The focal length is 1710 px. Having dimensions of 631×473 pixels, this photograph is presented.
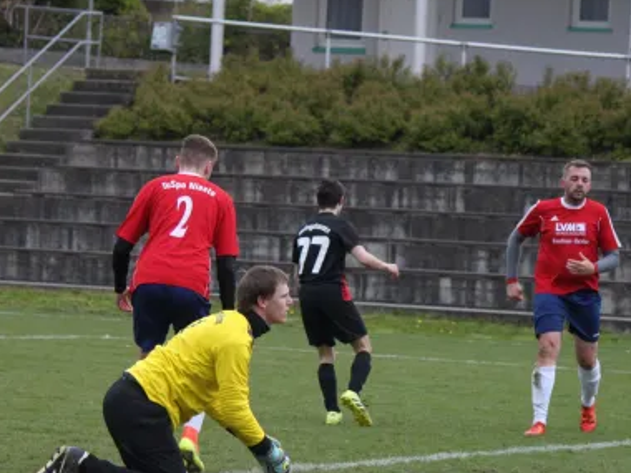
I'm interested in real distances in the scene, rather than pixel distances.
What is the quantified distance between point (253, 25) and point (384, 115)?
17.9ft

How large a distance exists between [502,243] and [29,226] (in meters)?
7.97

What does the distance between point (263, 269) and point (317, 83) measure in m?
23.5

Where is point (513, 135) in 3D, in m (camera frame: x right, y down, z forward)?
(3.46, -1.76, 29.84)

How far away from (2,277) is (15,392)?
1411cm

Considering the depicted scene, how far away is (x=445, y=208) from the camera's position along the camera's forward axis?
93.0 ft

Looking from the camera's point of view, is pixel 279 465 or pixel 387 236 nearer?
pixel 279 465

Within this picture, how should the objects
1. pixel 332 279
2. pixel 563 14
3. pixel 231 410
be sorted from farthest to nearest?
pixel 563 14 > pixel 332 279 > pixel 231 410

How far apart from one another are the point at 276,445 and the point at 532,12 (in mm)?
29505

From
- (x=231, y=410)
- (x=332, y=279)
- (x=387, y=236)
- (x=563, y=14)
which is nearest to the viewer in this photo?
(x=231, y=410)

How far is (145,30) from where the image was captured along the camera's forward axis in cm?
3960

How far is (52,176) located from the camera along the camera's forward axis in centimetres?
3029

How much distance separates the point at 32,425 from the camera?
12.1 m

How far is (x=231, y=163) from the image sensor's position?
3010cm

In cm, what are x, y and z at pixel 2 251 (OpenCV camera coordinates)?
(-515, 25, 2825)

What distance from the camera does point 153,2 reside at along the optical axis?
7138 cm

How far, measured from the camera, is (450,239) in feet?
90.3

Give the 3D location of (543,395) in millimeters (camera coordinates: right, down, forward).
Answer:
(1702, 1188, 12758)

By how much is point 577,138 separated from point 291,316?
21.5 feet

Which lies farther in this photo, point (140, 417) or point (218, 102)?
point (218, 102)

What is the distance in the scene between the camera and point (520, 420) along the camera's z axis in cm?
1376

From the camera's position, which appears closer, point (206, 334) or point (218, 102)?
point (206, 334)

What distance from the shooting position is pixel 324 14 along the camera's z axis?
3856 cm
